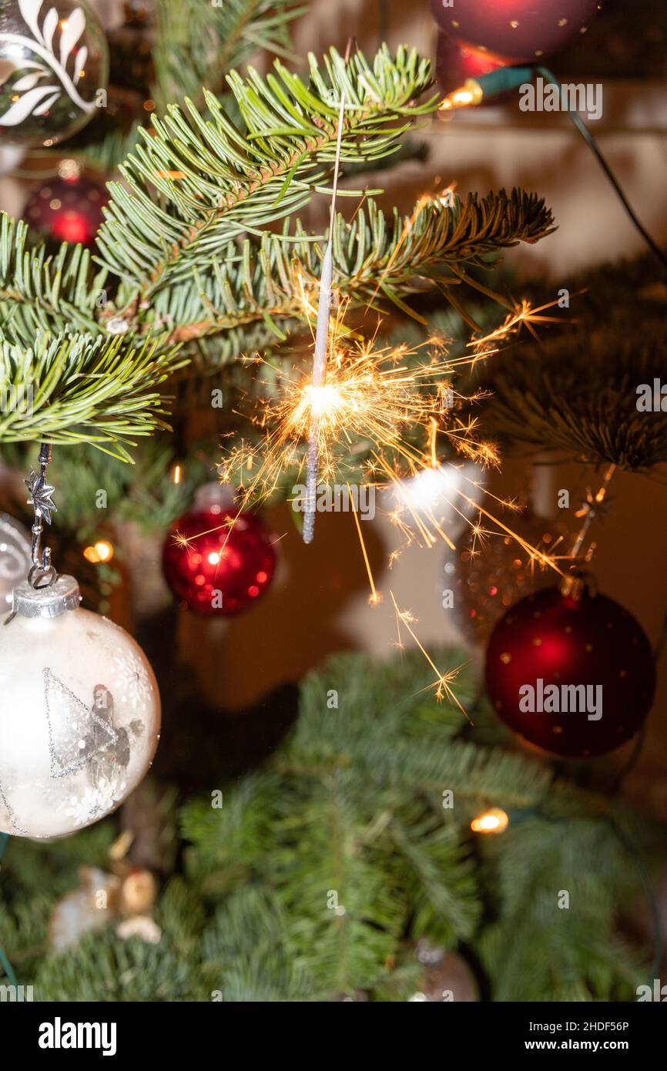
**Question:** Which is the longer object end to end, the silver bauble cap @ (46, 598) or the fir branch @ (356, 266)?
**Answer:** fir branch

**Question:** real length of the ornament hook @ (41, 515)? Answer in centimetres. Number only.
**Answer:** 4.3

**Question:** Determine the physical width of the dark red bauble @ (570, 661). Answer in centimetres. Number only.
**Answer:** 5.8

**Question:** Work out how far the fir branch @ (356, 266) is from the camera's viewpoint. Answer in centimetres. Number only.
**Answer:** 34.3

**Question:** How much distance separates the camera from the dark red bauble @ (570, 661)? Answer in centimetres. Number only.
**Answer:** 40.3

